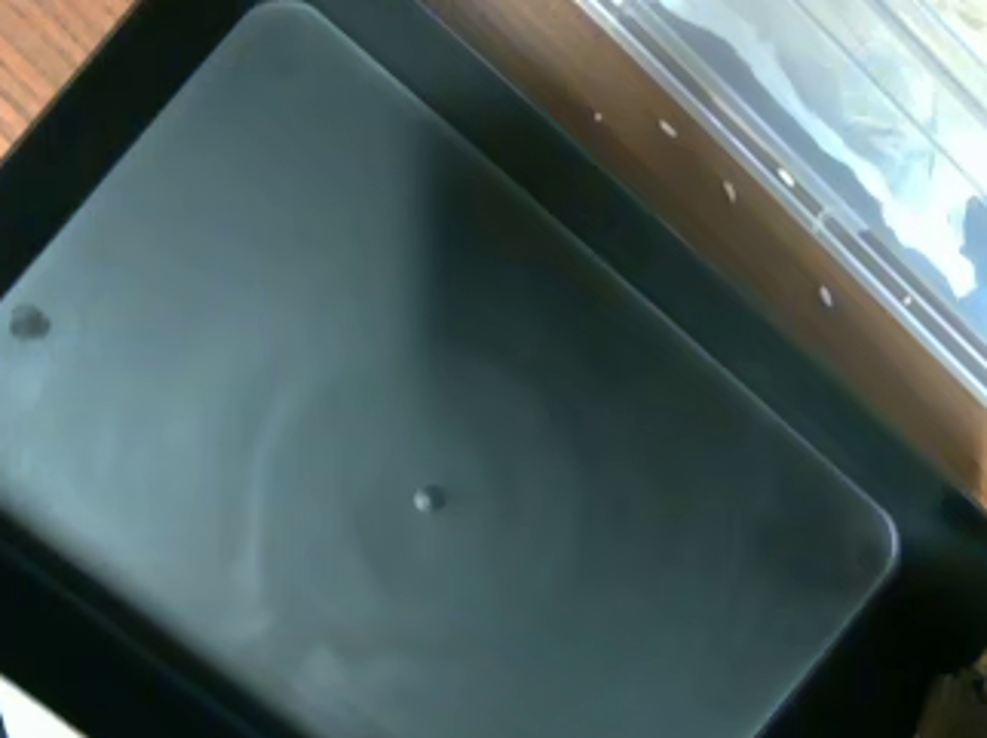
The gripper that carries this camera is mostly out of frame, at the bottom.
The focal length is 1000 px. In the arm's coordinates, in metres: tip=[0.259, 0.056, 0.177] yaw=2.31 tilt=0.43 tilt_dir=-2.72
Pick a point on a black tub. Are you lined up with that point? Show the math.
Black tub: at (304, 430)
Where the gripper would land: (360, 461)
Offset right in the picture ≈ -0.015 m
Offset up in the picture ≈ 0.008 m
Picture right, in the arm's axes = (cos(yaw), sin(yaw)) = (cos(2.31), sin(2.31)) = (-0.674, 0.739)
Picture up, in the arm's axes = (-sin(yaw), cos(yaw)) = (-0.739, -0.674)
Move = offset right × picture right + offset up × picture up = -0.015 × (-0.674, 0.739) + 0.008 × (-0.739, -0.674) = (0.004, -0.016) m
Target = tip + move = (0.259, 0.056) + (0.004, -0.016) = (0.263, 0.040) m
Distance to move = √(0.004² + (-0.016)²) = 0.016 m
Lined up (within 0.02 m)? 0.016 < 0.02, so yes
